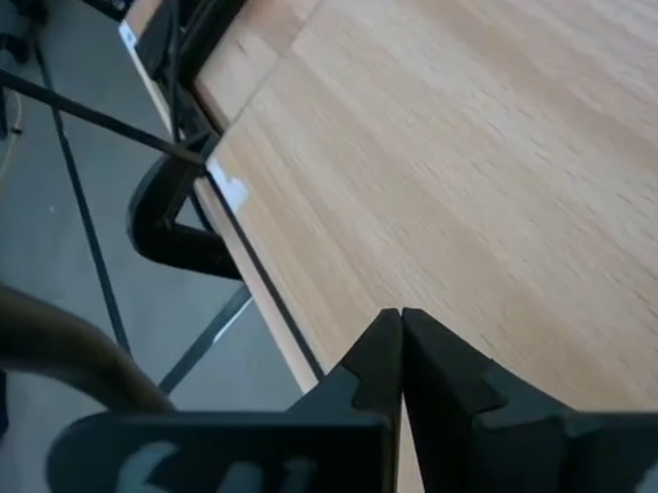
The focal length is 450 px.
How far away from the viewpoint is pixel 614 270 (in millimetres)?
113

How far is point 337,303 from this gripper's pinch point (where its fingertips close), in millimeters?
64

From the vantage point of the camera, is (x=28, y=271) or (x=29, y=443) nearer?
(x=29, y=443)

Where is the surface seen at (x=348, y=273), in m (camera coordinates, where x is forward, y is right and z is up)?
(0.170, 0.008, -0.010)

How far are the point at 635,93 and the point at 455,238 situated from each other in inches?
2.58

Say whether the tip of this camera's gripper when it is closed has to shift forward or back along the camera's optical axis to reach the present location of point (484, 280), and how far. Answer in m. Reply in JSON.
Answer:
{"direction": "forward", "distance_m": 0.028}

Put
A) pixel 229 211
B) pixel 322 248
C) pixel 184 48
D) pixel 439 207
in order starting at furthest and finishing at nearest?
pixel 184 48 > pixel 229 211 > pixel 322 248 > pixel 439 207

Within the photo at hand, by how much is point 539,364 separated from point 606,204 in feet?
0.160

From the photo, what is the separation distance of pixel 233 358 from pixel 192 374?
0.721ft

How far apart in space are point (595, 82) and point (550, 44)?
0.069 feet

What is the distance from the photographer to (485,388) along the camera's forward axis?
0.206 feet

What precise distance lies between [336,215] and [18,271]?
3.239 metres

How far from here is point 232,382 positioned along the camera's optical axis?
56.96 inches

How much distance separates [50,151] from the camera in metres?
2.873

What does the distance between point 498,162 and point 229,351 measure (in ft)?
4.753

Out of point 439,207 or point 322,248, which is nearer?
point 439,207

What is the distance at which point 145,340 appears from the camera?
5.947 ft

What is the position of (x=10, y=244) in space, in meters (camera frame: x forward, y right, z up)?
(2.989, -2.042, 0.012)

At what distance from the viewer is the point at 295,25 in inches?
8.63

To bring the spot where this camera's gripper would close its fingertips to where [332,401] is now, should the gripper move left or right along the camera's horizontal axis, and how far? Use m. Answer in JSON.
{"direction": "left", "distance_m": 0.018}

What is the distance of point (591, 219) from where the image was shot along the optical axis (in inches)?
4.70

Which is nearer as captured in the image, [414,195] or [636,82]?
[636,82]

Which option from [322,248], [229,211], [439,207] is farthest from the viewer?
[229,211]

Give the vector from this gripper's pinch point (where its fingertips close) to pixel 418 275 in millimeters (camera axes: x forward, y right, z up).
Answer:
(42, 13, 10)

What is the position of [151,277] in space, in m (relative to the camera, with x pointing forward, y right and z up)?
(1.872, -0.723, -0.127)

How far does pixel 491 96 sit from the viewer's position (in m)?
0.146

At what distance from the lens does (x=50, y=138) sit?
293.3 cm
